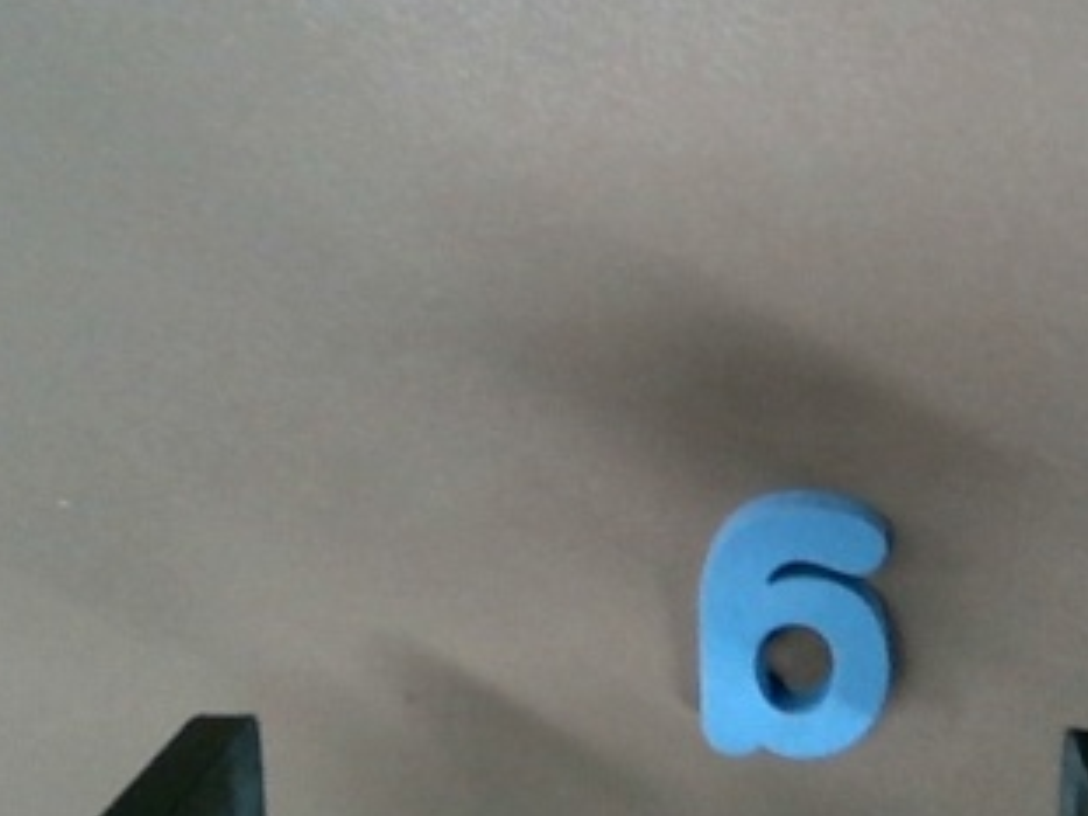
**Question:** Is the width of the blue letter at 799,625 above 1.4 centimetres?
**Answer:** Yes

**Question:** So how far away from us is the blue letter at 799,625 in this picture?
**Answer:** 18 centimetres

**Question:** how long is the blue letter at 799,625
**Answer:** 3 centimetres

